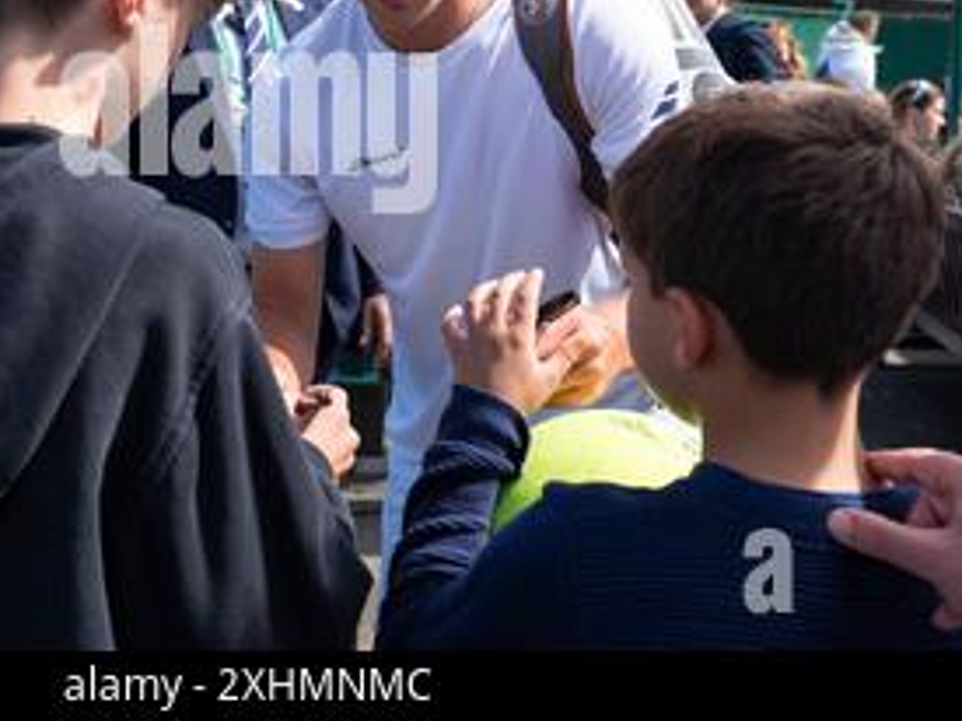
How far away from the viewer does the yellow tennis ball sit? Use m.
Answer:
1.94 m
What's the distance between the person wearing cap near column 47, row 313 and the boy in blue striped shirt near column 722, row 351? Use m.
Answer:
0.54 m
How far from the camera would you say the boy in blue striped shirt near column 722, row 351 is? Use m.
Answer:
1.72 m
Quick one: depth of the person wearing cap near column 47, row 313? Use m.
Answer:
1.55 m
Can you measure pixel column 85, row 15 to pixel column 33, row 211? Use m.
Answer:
0.20 m
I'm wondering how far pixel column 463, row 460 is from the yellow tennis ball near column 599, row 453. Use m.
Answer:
0.18 m
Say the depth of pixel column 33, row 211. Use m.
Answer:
1.57 m
